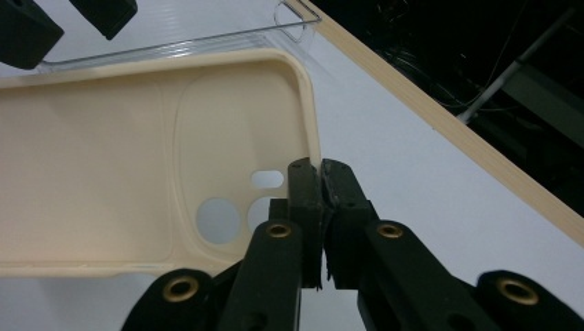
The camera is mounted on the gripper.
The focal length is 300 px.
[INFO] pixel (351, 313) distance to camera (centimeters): 22
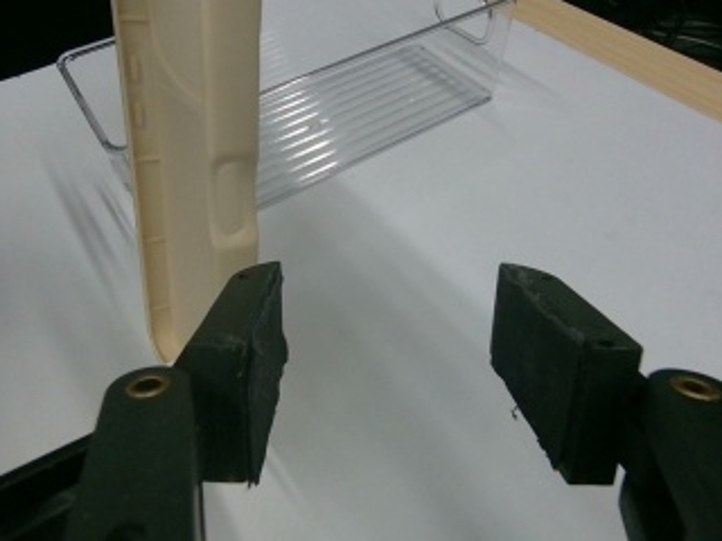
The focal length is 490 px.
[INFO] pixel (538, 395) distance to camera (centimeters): 8
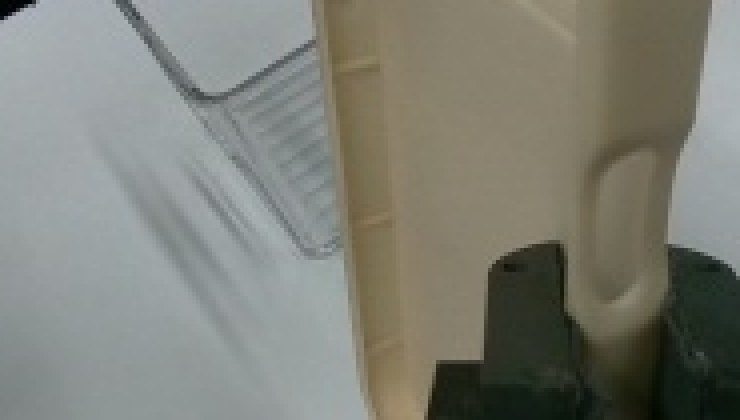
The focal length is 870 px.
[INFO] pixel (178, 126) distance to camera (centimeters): 36
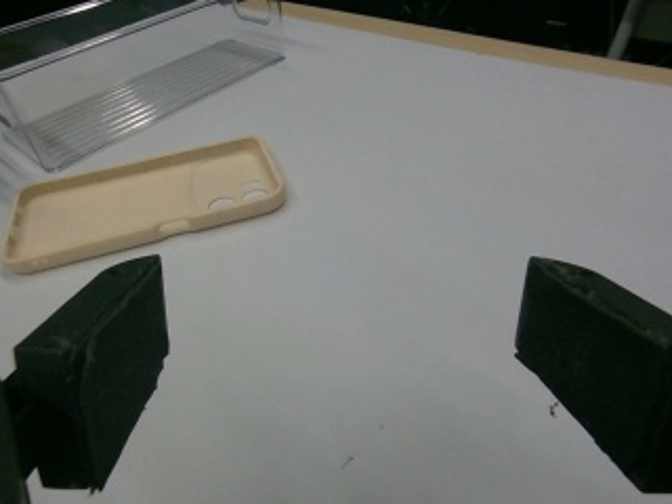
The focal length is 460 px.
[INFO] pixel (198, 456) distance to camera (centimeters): 17
